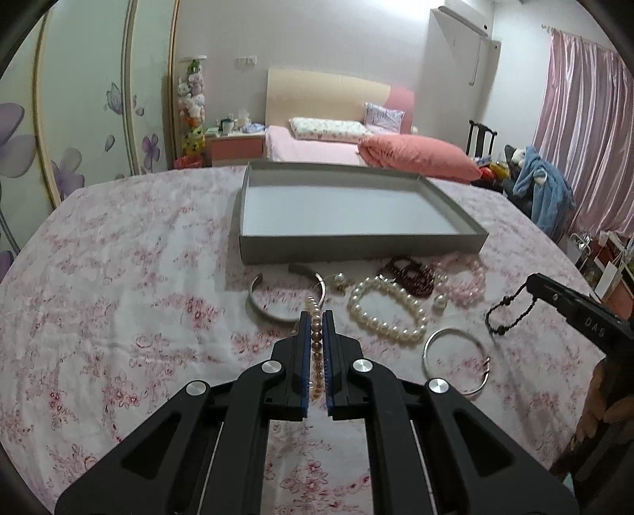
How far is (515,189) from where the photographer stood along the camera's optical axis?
57.90 inches

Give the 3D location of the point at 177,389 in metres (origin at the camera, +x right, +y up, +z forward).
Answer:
(-0.096, -0.091, 0.131)

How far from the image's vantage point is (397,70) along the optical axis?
1.837 metres

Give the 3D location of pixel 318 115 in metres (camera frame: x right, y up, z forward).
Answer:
(0.019, 1.298, 1.977)

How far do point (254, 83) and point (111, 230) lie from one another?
6.915 ft

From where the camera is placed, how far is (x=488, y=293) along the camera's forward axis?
24.1cm

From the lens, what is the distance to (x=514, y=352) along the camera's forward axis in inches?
6.93

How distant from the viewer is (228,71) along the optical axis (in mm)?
1566

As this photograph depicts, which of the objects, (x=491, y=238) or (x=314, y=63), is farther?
(x=314, y=63)

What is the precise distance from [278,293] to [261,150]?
1887 mm

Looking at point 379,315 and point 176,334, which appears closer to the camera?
point 176,334

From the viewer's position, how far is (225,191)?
1.150ft

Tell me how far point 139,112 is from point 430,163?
6.047 feet

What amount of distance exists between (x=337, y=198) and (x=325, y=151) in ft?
4.387

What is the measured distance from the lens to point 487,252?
31.0 cm

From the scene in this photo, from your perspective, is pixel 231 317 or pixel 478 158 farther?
pixel 478 158

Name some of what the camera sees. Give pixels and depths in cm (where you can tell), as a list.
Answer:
- grey tray (357, 246): 24.3 cm
- small pink pearl bracelet (316, 337)
- floral bedspread (139, 277): 19.8 cm

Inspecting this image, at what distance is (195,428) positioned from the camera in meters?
0.045
